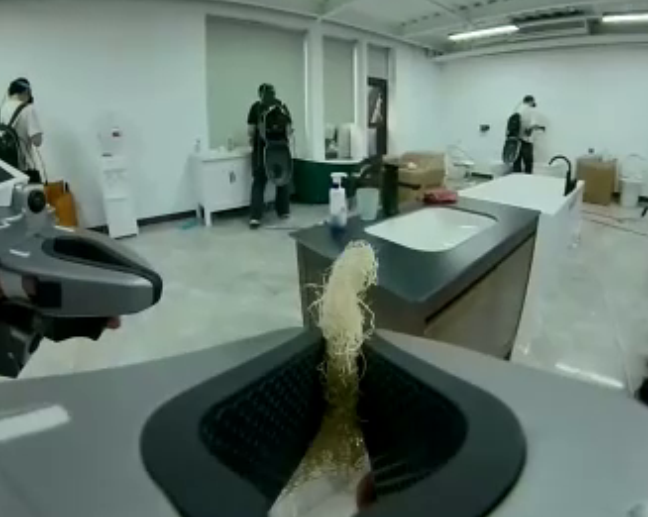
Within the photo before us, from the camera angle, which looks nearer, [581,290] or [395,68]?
[581,290]

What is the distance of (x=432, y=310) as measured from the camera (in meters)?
0.62

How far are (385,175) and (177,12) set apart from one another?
3.58 meters

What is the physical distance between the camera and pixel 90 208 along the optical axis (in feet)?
9.67

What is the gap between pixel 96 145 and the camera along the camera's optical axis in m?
2.73

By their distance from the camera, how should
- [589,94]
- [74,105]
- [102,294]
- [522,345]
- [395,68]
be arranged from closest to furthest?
[102,294], [522,345], [74,105], [589,94], [395,68]

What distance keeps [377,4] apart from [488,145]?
328.9 cm

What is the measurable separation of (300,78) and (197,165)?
209.2 cm

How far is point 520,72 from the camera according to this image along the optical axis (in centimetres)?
388.3

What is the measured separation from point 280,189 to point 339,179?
103.58 inches

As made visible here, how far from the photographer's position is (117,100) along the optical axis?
2676 millimetres

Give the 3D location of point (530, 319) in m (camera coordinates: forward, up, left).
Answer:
(1.589, -0.417, -1.194)

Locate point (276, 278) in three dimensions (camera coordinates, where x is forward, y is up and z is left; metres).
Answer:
(2.268, -0.151, 0.353)

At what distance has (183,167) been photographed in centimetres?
339.2

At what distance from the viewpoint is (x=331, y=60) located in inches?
161.05

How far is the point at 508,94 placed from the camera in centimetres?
421.0

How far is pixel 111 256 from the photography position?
0.20m

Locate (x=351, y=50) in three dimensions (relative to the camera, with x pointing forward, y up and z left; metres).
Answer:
(4.232, 3.478, -0.442)

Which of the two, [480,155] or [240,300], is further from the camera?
[480,155]

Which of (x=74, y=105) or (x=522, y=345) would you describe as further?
(x=74, y=105)

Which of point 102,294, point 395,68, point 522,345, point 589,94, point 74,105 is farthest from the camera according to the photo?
point 395,68

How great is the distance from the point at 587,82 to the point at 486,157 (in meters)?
2.26

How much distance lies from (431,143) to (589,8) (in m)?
3.67
